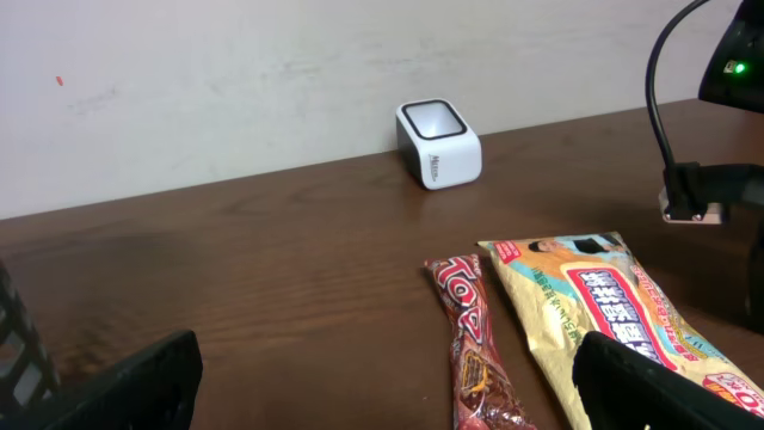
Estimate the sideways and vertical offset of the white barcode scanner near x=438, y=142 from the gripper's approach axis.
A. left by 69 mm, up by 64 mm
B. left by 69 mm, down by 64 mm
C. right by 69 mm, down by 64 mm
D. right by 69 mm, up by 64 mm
C.
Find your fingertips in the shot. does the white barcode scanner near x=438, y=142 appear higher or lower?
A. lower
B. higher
B.
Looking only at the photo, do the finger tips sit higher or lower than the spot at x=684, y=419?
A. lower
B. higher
B.
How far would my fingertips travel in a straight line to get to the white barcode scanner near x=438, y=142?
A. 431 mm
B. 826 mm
A.
